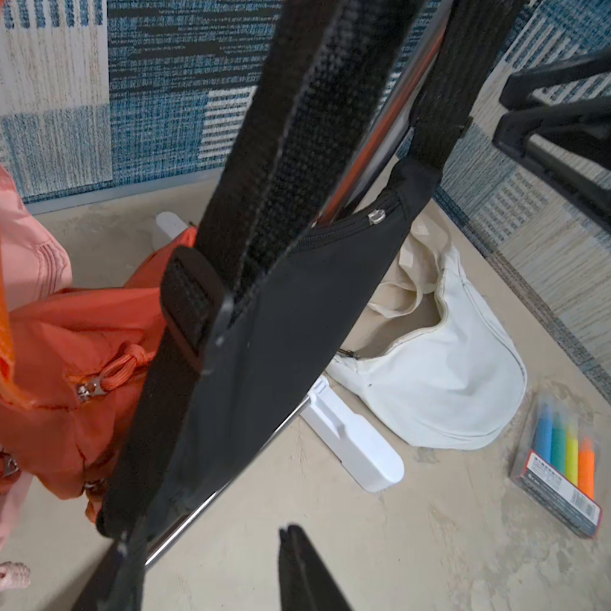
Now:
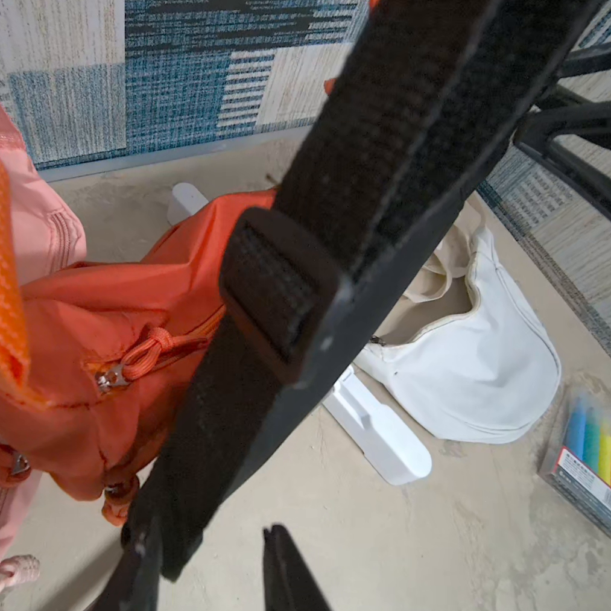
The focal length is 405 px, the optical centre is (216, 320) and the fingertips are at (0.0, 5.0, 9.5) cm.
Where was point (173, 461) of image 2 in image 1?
[132, 451]
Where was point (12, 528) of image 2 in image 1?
[4, 529]
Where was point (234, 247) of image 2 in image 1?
[167, 275]
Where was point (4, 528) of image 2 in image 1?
out of view
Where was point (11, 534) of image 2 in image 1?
[3, 535]
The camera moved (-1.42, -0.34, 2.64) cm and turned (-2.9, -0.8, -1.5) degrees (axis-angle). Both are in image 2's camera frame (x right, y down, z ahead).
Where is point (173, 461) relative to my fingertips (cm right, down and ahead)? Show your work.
Match in image 1: (132, 451)
Lens distortion: small
With the camera's turn undone = (132, 451) rotated by (2.9, 0.8, 1.5) degrees = (136, 426)
Parallax in x = 136 - 173 = -37 px
Pixels from centre = 136 - 216 = -80 px
Depth = (focal length * move right - pixels from centre * move ahead) / parallax = (405 * (-1.42) - (-80) * 2.64) / (-37) = (-575.1 - (-211.2)) / (-37) = -363.9 / (-37) = 9.8 cm
Right of the camera ~ -1.0 cm
Down from the camera ~ 3.2 cm
Offset = (right, down, depth) - fingertips = (-1.0, 3.2, 9.8) - (0.0, 5.0, 9.5) = (-1.0, -1.8, 0.3) cm
Between the fingers? maybe
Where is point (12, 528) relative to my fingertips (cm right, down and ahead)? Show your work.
Match in image 1: (4, 529)
Lens distortion: small
With the camera's turn undone = (4, 529) rotated by (2.9, 0.8, 1.5) degrees = (11, 497)
Parallax in y = 497 - 528 = -31 px
Pixels from centre = 497 - 320 = 177 px
Depth = (focal length * move down - pixels from centre * move ahead) / parallax = (405 * (-0.34) - 177 * 2.64) / (-31) = (-137.7 - 467.28) / (-31) = -604.98 / (-31) = 19.5 cm
Right of the camera ~ -9.8 cm
Down from the camera ~ 9.4 cm
Offset = (right, down, depth) - fingertips = (-9.8, 9.4, 19.5) - (0.0, 5.0, 9.5) = (-9.8, 4.4, 10.0) cm
Between the fingers? no
